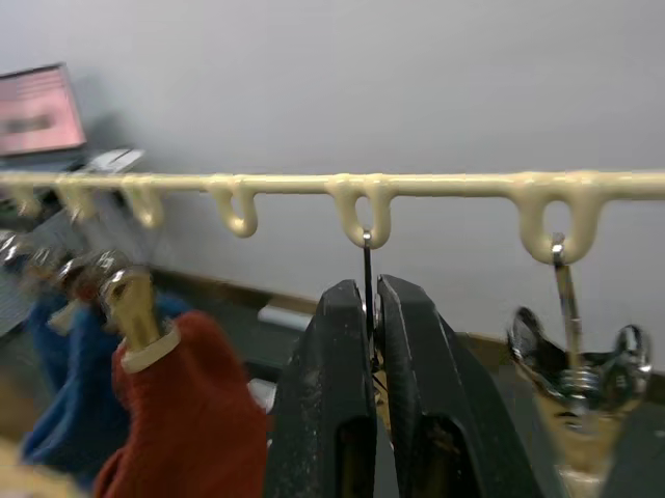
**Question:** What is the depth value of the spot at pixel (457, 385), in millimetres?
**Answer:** 64 millimetres

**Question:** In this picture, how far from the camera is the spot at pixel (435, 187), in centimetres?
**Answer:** 11.2 centimetres

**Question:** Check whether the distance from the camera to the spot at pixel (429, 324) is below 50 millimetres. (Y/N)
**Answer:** N

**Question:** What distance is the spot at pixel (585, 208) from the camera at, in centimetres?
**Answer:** 9.9 centimetres

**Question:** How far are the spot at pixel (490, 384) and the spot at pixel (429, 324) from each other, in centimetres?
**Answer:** 1.5 centimetres

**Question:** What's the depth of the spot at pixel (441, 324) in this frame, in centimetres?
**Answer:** 7.7 centimetres

